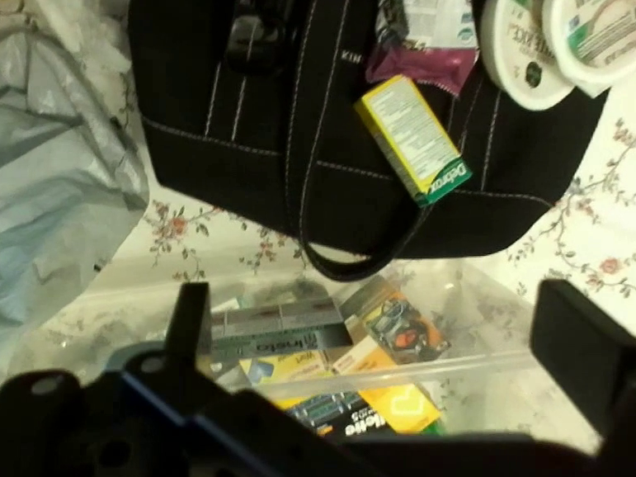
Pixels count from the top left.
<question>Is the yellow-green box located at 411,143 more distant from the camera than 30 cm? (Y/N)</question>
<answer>Y</answer>
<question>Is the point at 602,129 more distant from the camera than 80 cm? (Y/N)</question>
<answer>N</answer>
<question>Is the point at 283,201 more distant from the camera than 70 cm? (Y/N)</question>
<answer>N</answer>
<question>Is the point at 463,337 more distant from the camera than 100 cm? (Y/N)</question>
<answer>N</answer>
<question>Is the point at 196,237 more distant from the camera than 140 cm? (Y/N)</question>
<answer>N</answer>
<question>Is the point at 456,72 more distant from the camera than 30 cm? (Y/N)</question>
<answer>Y</answer>
